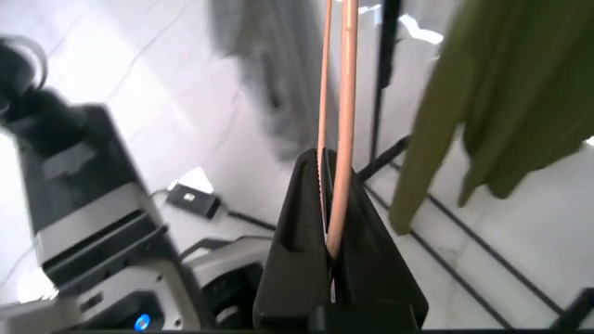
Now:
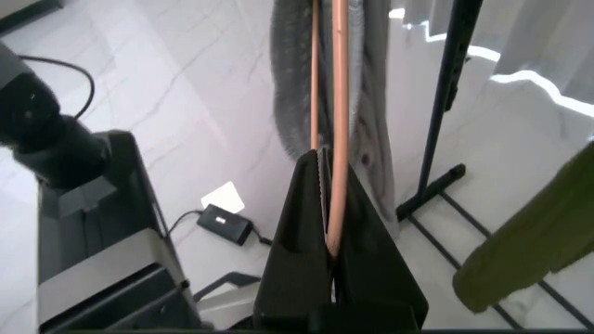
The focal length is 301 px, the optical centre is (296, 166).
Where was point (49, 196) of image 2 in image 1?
[33, 161]
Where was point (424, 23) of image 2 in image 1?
[374, 7]
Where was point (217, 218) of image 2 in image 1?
[186, 195]
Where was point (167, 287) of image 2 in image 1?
[150, 228]
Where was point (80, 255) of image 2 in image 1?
[69, 209]
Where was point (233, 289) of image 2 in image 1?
[207, 253]
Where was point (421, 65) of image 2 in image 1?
[373, 47]
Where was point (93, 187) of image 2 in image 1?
[73, 153]
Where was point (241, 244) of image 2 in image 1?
[211, 217]
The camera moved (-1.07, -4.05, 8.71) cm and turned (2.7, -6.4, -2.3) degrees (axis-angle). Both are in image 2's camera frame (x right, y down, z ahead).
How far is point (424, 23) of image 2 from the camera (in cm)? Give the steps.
In image 1: (374, 7)
Lens distortion: small
Without the rotation = (374, 7) rotated by (-2.7, 6.4, 2.3) degrees = (415, 23)
Shift in x = 415 - 424 = -9 px, too small to triangulate
Depth by eye ≈ 152.3 cm
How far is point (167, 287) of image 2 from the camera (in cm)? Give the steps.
In image 1: (150, 228)
Lens distortion: small
Without the rotation = (150, 228) rotated by (-2.7, 6.4, 2.3) degrees = (186, 235)
Shift in y = 235 - 287 = -52 px
Pixels from centre = 235 - 166 = 69 px
Depth = (focal length × move down - pixels from centre × move ahead) / shift = (301 × (-4.05) - 69 × 8.71) / (-52) = (-1219.05 - 600.99) / (-52) = -1820.04 / (-52) = 35.0 cm
